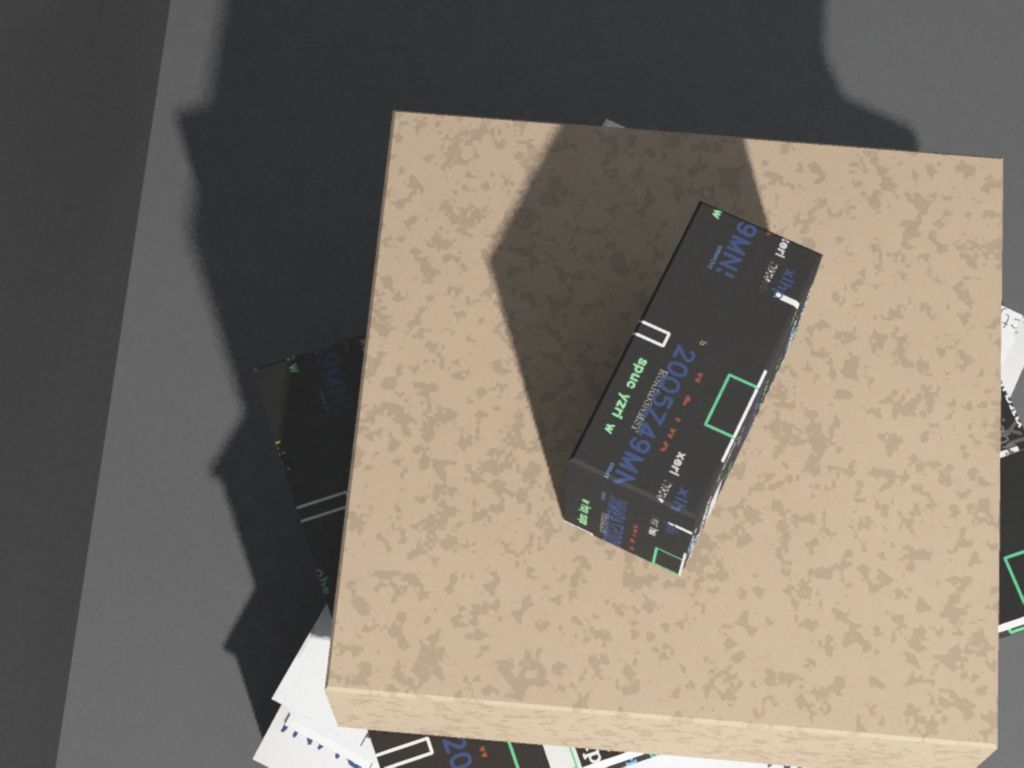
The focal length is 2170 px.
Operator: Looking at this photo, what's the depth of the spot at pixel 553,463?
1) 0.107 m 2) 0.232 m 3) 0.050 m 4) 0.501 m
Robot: 4) 0.501 m
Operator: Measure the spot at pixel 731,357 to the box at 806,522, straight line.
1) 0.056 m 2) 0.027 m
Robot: 1) 0.056 m
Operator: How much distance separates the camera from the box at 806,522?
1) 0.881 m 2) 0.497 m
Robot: 2) 0.497 m
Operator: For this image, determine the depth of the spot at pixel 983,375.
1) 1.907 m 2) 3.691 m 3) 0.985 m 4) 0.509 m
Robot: 4) 0.509 m
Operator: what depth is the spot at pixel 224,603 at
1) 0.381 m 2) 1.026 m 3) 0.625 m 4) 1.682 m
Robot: 3) 0.625 m
